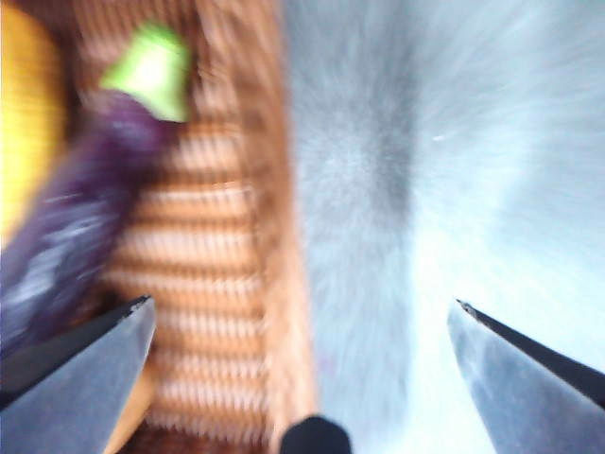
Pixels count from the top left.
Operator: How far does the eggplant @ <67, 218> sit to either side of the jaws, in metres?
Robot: 0.084 to the left
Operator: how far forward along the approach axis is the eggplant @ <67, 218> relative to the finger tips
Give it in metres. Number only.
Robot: 0.025
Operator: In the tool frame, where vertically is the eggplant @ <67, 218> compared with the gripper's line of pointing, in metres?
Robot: 0.021 up
